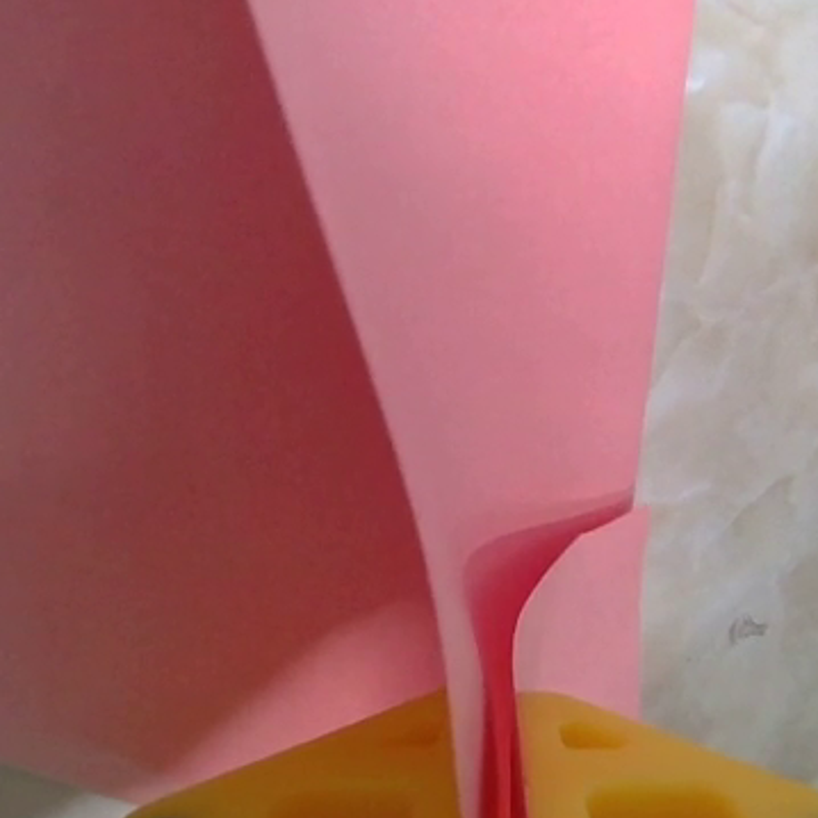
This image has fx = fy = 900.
Prompt: how far r the fingers from the pink paper @ (76,304)
I need it in inches. Reply in plain English.
Response: roughly 2.3 in

